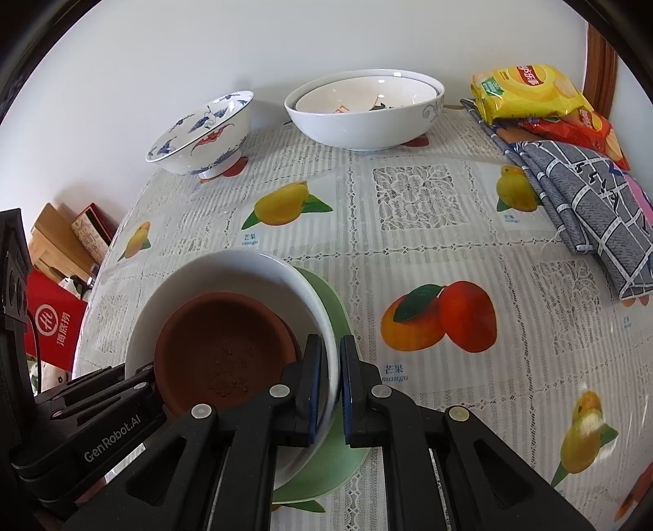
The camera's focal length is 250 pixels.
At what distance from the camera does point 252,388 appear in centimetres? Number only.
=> 11.2
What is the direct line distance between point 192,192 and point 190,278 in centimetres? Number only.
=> 25.0
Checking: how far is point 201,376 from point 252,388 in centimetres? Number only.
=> 2.8
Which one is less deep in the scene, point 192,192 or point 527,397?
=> point 527,397
